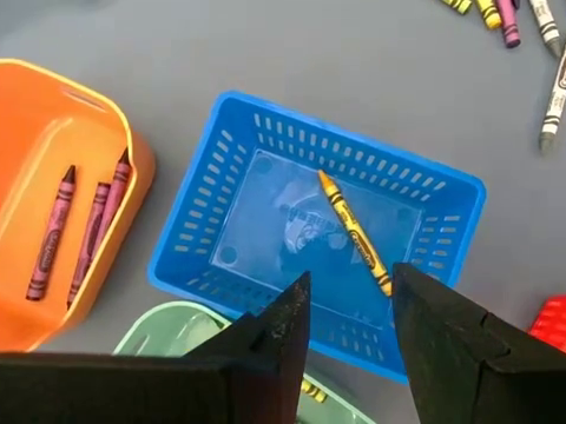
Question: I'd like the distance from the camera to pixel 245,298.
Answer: 22.1 cm

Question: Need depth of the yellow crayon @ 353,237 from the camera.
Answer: 24.4 cm

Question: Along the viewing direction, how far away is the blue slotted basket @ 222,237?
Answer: 25.7 cm

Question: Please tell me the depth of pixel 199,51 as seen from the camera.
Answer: 27.4 cm

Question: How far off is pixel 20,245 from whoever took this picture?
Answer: 26.4 cm

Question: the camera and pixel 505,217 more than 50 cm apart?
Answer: no

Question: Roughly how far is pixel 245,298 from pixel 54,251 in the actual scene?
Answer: 13.7 cm

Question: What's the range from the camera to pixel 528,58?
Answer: 25.5 cm

